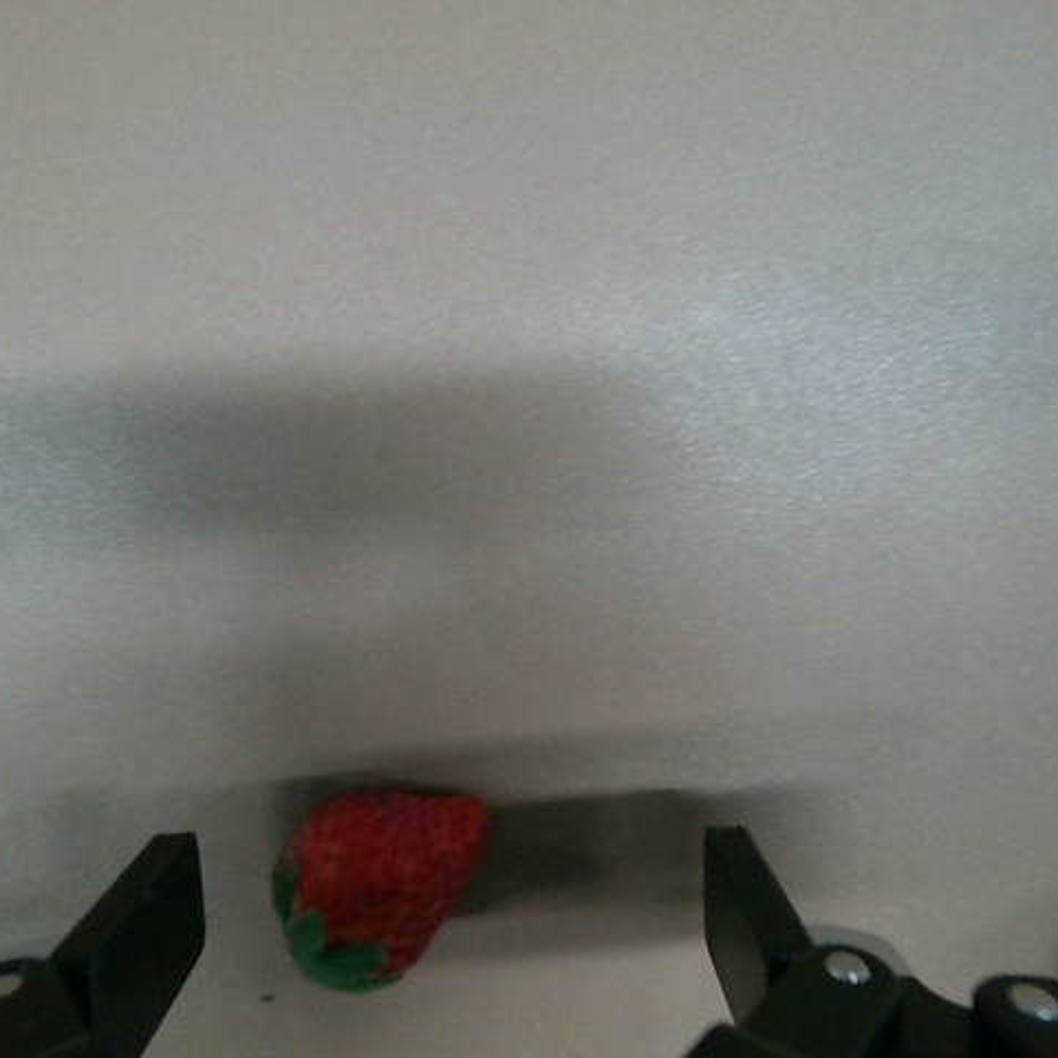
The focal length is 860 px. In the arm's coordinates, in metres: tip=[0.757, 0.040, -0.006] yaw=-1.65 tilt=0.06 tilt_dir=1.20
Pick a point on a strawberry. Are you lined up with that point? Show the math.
Strawberry: pixel (375, 869)
Spot straight below the gripper: (454, 842)
Offset right in the image ≈ -0.011 m
Offset up in the image ≈ 0.006 m, ignoring height (the point only appears below the landing spot because of the viewpoint)
Image right, in the arm's axes = (cos(yaw), sin(yaw)) = (cos(-1.65), sin(-1.65)) = (-0.079, -0.997)
Image up, in the arm's axes = (-sin(yaw), cos(yaw)) = (0.997, -0.079)
Move = offset right * image right + offset up * image up = -0.011 * (-0.079, -0.997) + 0.006 * (0.997, -0.079) = (0.007, 0.010) m
Goal = tip + move = (0.757, 0.040) + (0.007, 0.010) = (0.764, 0.050) m
Distance to move = sqrt(0.007^2 + 0.010^2) = 0.012 m
Lined up (within 0.02 m)? 0.012 < 0.02, so yes
